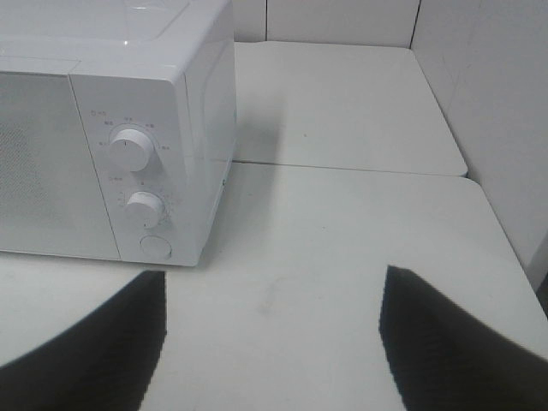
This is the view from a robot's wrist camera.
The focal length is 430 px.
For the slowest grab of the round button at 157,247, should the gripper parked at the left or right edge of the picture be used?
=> right
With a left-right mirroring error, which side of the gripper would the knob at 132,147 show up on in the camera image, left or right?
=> right
